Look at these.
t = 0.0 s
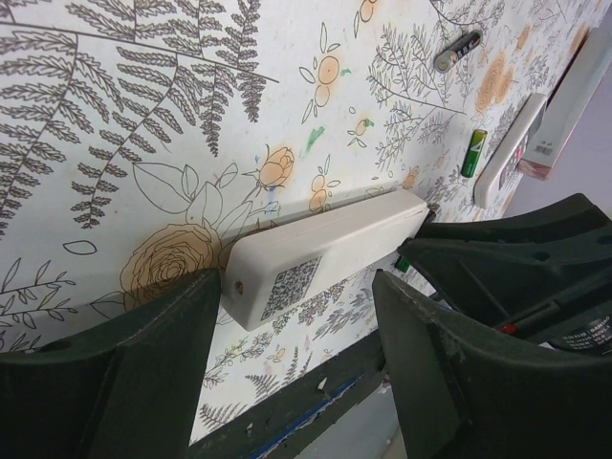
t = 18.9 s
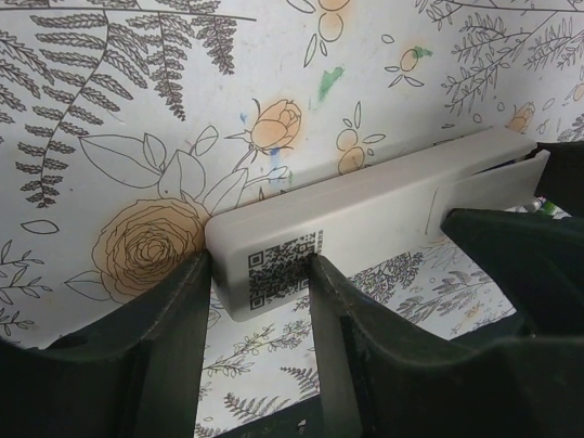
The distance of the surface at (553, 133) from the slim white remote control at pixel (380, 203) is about 145 mm.
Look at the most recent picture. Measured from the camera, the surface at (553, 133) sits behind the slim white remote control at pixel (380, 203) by 85 mm.
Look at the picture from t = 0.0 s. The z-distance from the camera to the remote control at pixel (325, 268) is 171 mm.
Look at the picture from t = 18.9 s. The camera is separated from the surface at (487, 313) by 309 mm.
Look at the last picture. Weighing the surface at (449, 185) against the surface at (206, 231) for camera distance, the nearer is the surface at (206, 231).
